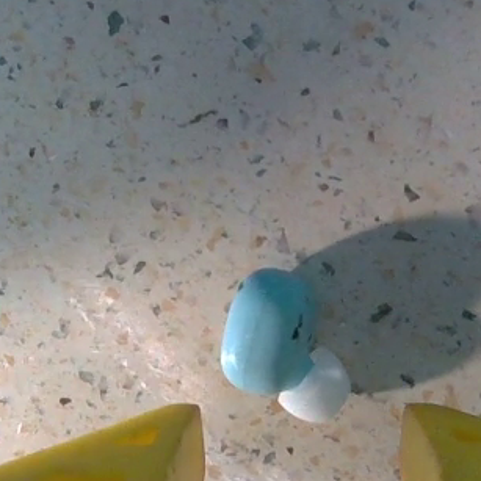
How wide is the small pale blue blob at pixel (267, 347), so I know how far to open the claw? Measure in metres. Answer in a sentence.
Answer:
The small pale blue blob at pixel (267, 347) has a width of 0.015 metres.
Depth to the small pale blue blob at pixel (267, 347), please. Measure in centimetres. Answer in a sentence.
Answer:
The small pale blue blob at pixel (267, 347) lies at roughly 9.8 centimetres from the camera.
